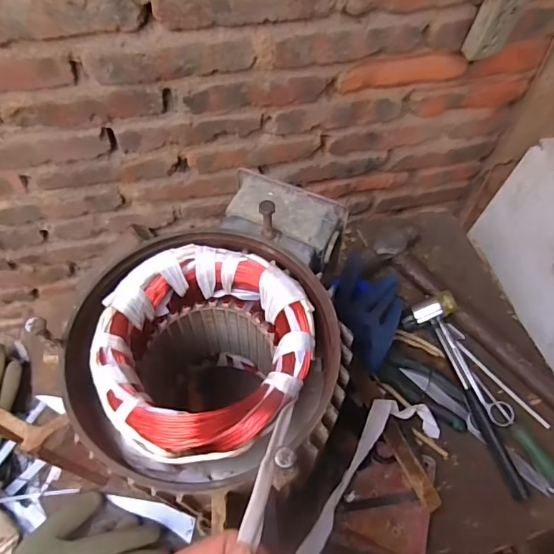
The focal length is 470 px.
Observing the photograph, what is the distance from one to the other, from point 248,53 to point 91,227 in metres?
0.44

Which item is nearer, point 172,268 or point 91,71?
point 172,268

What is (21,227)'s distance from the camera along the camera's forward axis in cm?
85.3

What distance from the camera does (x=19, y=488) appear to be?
0.56m

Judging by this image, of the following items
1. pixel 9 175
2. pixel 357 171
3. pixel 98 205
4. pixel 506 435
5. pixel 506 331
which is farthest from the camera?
pixel 357 171

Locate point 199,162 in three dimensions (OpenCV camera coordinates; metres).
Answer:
(-0.134, -0.197, 0.816)

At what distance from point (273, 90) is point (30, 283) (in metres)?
0.65

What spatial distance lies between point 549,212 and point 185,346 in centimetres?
56.4

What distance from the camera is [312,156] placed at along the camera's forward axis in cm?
87.2

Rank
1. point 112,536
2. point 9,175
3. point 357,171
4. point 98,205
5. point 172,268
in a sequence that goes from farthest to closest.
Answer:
point 357,171, point 98,205, point 9,175, point 112,536, point 172,268

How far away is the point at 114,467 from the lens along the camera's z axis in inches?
13.40

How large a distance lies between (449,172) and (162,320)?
0.80m

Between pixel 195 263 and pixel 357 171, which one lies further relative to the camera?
pixel 357 171

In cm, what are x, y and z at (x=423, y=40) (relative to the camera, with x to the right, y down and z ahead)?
(21.8, -35.2, 70.4)

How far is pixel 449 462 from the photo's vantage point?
0.58 meters

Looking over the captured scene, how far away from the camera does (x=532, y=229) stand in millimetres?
739

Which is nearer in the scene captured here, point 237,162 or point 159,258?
point 159,258

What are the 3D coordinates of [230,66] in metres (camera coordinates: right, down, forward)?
(-0.065, -0.297, 0.666)

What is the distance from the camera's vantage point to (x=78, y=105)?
666mm

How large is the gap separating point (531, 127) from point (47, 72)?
2.661 ft

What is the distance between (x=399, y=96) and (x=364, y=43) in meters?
0.13

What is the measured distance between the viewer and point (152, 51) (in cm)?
61.9

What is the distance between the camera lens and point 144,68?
634 mm
